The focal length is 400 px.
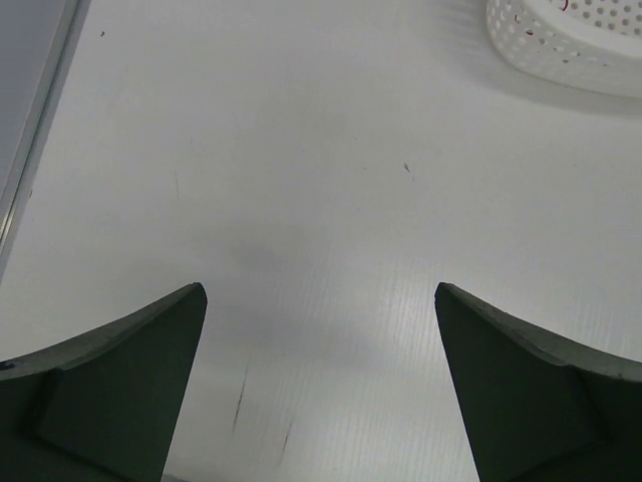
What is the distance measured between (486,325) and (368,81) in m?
0.274

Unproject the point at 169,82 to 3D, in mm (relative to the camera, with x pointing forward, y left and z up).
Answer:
(333, 117, 144)

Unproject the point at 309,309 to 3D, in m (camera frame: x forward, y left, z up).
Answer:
(0.307, -0.001, -0.045)

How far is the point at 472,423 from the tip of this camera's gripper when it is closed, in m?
0.070

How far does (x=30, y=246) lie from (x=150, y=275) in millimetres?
104

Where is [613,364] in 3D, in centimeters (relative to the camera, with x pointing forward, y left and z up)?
(7.4, -6.0, -2.2)

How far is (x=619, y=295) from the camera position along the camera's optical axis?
296 mm

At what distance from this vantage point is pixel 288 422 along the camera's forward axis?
0.300m

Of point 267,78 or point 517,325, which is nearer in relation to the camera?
point 517,325

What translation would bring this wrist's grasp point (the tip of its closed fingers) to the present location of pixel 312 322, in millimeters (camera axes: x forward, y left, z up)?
(157, -6, -38)

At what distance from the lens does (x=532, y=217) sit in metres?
0.306

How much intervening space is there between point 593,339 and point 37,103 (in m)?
0.516

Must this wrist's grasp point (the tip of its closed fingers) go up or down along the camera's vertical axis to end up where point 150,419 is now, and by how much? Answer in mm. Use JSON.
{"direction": "down", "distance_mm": 28}

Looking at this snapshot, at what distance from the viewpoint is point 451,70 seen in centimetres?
32.1

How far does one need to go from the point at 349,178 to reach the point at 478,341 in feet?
0.740

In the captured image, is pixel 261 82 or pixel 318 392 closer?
pixel 318 392

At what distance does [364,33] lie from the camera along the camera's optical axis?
329 mm

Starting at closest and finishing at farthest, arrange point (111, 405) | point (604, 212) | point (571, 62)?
point (111, 405) < point (571, 62) < point (604, 212)

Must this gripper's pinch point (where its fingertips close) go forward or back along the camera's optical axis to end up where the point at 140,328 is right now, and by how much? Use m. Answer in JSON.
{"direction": "back", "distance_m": 0.049}

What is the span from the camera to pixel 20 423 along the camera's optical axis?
6.2cm

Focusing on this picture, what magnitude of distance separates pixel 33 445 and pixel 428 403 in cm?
28.2

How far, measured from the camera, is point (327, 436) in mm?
298

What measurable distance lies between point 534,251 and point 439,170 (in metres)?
0.099

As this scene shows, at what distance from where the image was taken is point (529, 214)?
30.6 cm

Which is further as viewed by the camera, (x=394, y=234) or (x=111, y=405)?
(x=394, y=234)

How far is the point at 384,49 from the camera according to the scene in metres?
0.326

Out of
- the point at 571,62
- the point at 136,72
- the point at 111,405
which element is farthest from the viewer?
the point at 136,72
